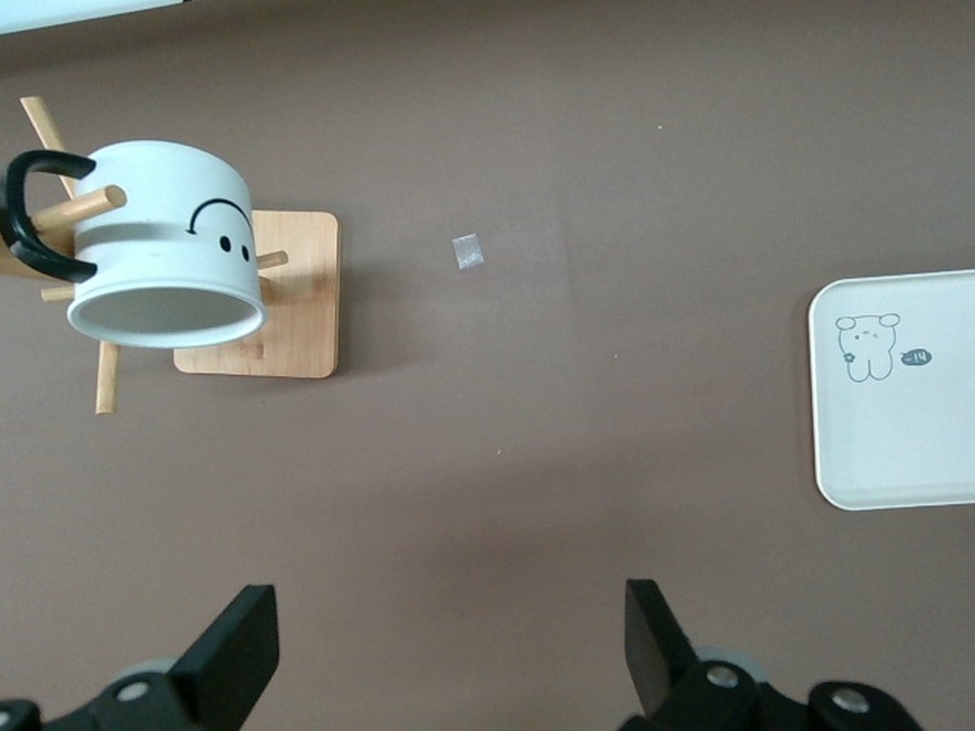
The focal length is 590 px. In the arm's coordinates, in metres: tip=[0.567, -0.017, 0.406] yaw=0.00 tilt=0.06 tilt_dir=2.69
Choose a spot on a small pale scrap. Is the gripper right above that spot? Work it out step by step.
Small pale scrap: pixel (465, 247)
Where the gripper would land: (505, 409)
Gap right in the image ≈ -0.036 m
Gap up in the image ≈ 0.157 m
Image right, in the arm's axes = (cos(yaw), sin(yaw)) = (cos(0.00), sin(0.00)) = (1.000, 0.000)
Image up, in the arm's axes = (-sin(yaw), cos(yaw)) = (0.000, 1.000)
Move = gap right × image right + gap up × image up = -0.036 × (1.000, 0.000) + 0.157 × (0.000, 1.000) = (-0.036, 0.157) m
Target = tip + move = (0.567, -0.017) + (-0.036, 0.157) = (0.531, 0.140) m
Distance to move = √((-0.036)² + 0.157²) = 0.161 m
Lined up (within 0.02 m)? 0.161 ≥ 0.02, so no
